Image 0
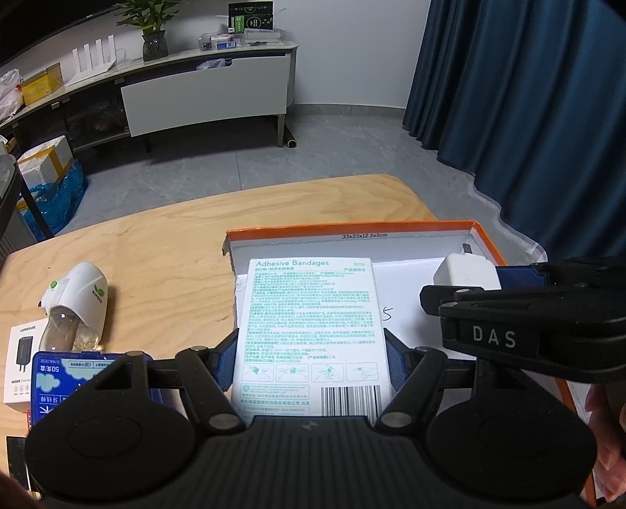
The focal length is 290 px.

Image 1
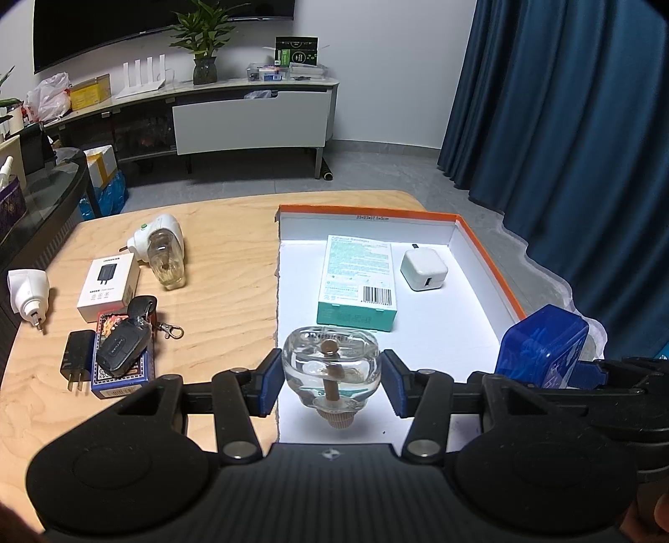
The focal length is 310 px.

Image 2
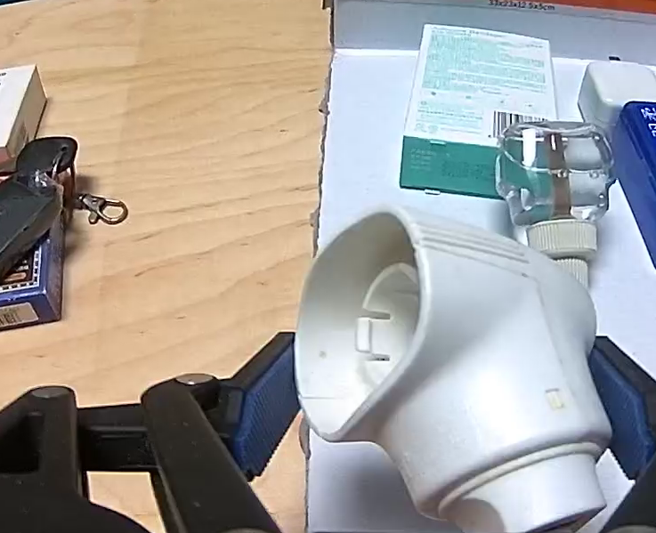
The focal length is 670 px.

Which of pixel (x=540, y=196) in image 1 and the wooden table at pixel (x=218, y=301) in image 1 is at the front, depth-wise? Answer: wooden table at pixel (x=218, y=301) in image 1
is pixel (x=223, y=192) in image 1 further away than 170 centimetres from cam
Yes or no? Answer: no
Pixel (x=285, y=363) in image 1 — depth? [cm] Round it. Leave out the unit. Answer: 13
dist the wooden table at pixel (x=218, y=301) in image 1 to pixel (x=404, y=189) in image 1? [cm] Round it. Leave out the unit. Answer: 128
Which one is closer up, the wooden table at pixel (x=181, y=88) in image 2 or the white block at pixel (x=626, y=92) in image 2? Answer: white block
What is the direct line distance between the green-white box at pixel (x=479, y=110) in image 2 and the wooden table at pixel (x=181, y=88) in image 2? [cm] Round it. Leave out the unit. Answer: 17
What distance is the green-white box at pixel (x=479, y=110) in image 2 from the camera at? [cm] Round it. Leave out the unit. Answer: 29
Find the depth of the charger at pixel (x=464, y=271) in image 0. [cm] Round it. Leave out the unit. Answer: 17
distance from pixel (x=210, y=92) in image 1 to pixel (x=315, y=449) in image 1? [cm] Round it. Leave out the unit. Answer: 130
